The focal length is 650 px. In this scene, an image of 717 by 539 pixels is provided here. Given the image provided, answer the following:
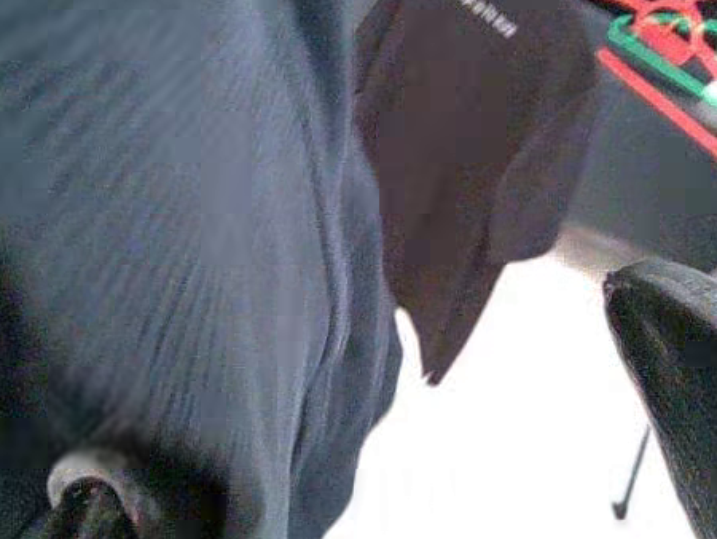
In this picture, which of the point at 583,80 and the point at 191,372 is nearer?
the point at 191,372

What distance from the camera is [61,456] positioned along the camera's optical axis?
0.255ft

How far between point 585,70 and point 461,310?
0.34 meters

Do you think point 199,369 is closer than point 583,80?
Yes

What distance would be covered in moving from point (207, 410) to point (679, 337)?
0.06 m

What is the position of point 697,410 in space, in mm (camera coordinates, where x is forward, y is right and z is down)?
(79, 41, 17)

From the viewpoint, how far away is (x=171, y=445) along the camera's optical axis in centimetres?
7.2

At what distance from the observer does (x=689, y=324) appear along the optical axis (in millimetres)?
80

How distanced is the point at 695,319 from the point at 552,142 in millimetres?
689

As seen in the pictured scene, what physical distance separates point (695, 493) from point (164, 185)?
0.07 meters

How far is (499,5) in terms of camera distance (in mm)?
731

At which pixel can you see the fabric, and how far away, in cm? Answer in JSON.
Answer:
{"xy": [131, 222], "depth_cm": 6.3}

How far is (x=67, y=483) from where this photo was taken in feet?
0.24

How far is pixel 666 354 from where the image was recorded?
0.280 ft

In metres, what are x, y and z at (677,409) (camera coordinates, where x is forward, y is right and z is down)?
(0.083, 0.041, 0.018)

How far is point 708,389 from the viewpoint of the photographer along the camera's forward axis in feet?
0.25

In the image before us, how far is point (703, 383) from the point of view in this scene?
0.08 metres
